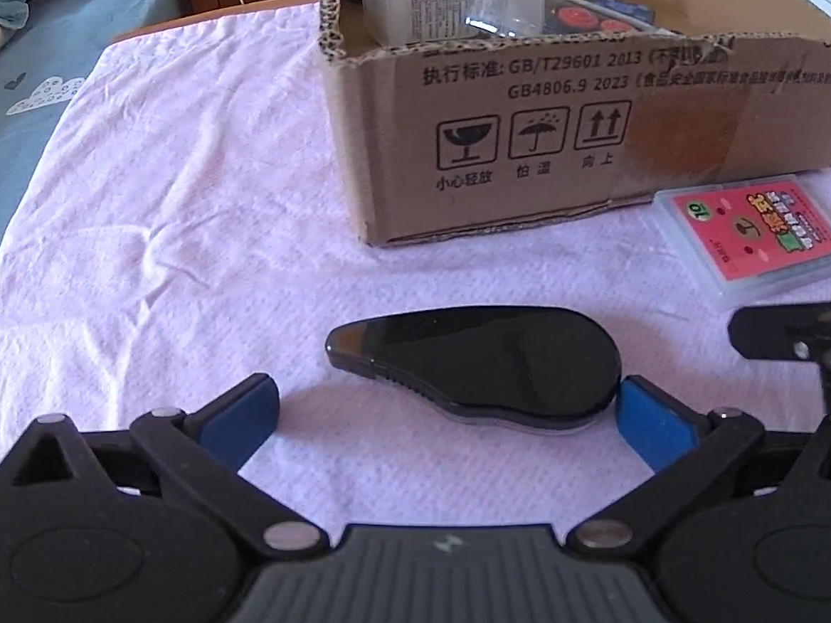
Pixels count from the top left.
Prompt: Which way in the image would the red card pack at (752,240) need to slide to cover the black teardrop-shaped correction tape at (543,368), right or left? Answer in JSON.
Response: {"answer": "left"}

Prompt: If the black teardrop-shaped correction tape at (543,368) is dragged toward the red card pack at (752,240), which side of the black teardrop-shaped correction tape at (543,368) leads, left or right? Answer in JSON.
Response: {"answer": "right"}

